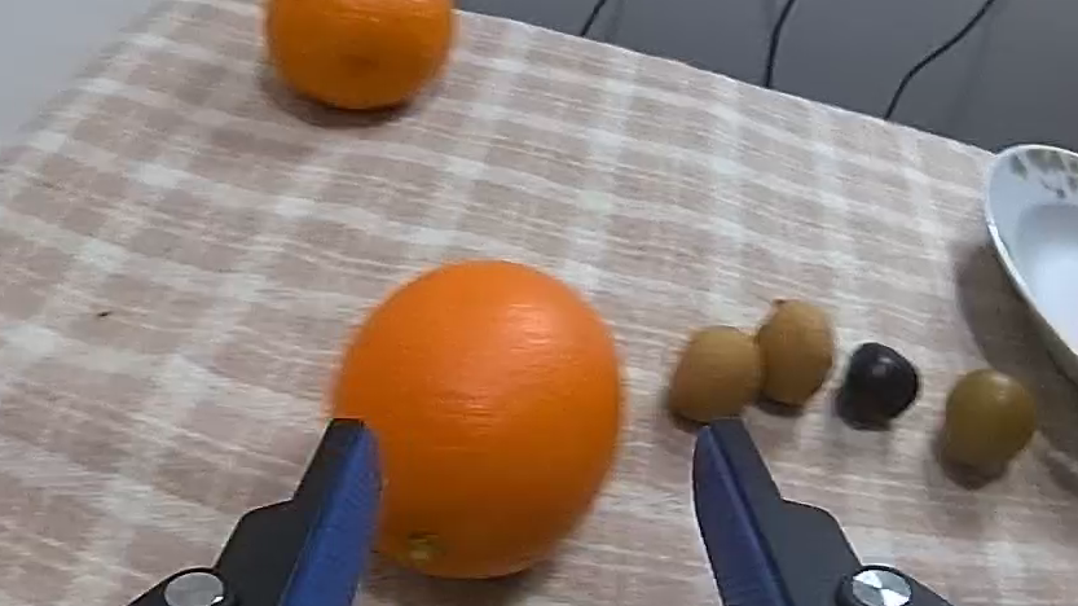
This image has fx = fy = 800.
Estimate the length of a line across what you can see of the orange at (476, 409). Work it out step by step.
Physical size ≈ 6.6 cm
Edges: (476, 262), (476, 576)
Size in pixels = 576 − 262 = 314 px
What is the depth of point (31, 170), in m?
0.237
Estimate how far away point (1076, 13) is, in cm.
48.0
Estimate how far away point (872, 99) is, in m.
0.560
